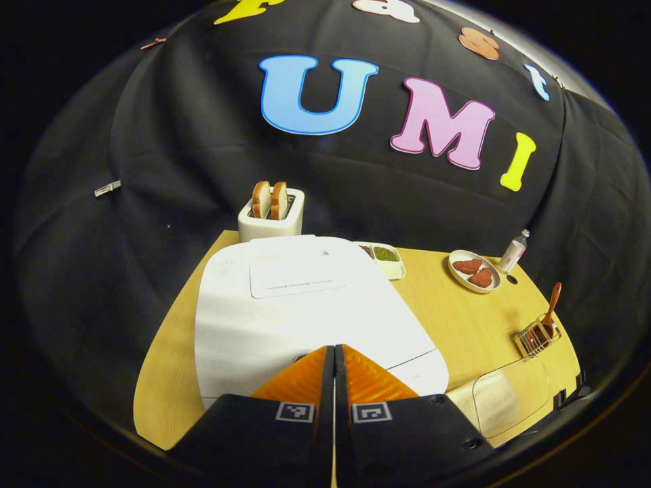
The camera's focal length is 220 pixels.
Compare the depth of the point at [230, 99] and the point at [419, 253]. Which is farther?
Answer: the point at [419, 253]
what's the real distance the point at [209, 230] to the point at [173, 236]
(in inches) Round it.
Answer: I get 6 inches.
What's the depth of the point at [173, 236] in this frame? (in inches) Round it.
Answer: Around 25 inches.
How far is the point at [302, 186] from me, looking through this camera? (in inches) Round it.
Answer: 24 inches from the camera.
